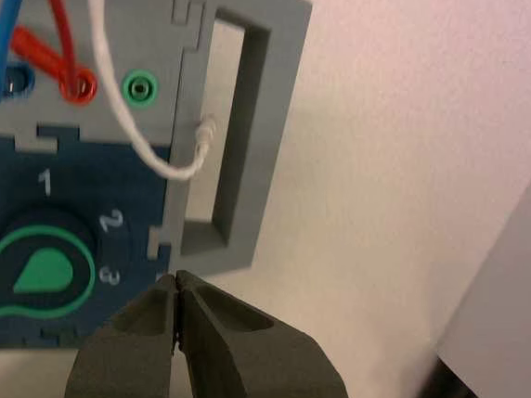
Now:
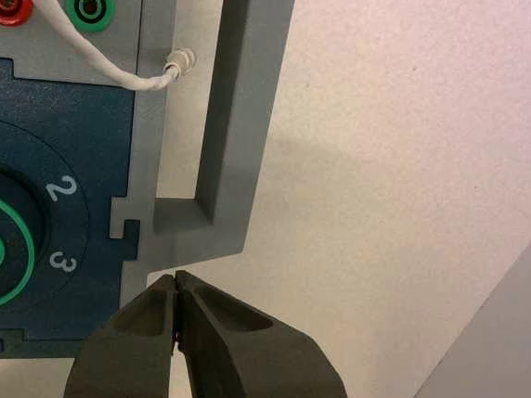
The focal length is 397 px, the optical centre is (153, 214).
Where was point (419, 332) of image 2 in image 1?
[459, 222]
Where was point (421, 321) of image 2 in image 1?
[460, 209]
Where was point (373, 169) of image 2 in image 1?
[383, 59]
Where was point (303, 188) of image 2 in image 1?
[316, 91]
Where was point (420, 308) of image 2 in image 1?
[456, 196]
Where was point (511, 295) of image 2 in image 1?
out of view
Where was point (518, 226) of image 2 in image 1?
out of view
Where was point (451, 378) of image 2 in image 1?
[500, 263]
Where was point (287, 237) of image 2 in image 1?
[309, 144]
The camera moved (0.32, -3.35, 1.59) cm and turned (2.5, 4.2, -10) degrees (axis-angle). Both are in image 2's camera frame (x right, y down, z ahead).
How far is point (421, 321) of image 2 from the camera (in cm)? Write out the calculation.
Match in image 1: (460, 209)
Lens distortion: small
Without the rotation = (460, 209) rotated by (-2.5, -4.2, 10) degrees = (412, 274)
Parallax in y = 274 - 321 = -47 px
Pixels from centre = 274 - 214 = 60 px
Depth = (focal length * move down - pixels from centre * move ahead) / parallax = (397 * (-3.35) - 60 * 1.59) / (-47) = (-1329.95 - 95.4) / (-47) = -1425.35 / (-47) = 30.3 cm
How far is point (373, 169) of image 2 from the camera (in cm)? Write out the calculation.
Match in image 1: (383, 59)
Lens distortion: small
Without the rotation = (383, 59) rotated by (-2.5, -4.2, 10) degrees = (363, 122)
Parallax in y = 122 - 169 = -47 px
Pixels from centre = 122 - 214 = -92 px
Depth = (focal length * move down - pixels from centre * move ahead) / parallax = (397 * (-3.35) - (-92) * 1.59) / (-47) = (-1329.95 - (-146.28)) / (-47) = -1183.67 / (-47) = 25.2 cm
